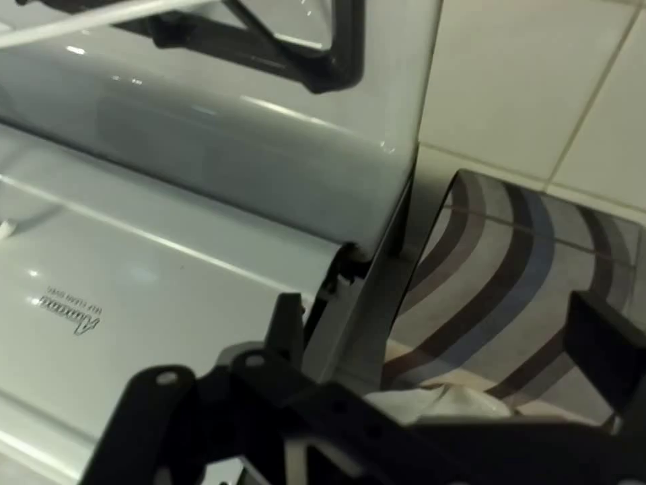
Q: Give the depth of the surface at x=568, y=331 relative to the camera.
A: 6.1 inches
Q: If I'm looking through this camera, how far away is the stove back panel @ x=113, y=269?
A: 10.7 inches
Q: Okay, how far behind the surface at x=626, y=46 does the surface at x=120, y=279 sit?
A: 2.3 inches
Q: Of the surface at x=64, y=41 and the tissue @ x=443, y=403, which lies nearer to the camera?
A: The tissue @ x=443, y=403
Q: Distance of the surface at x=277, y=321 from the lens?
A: 5.3 inches
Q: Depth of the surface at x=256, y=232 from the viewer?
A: 10.6 inches
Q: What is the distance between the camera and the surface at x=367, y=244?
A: 13.3 inches
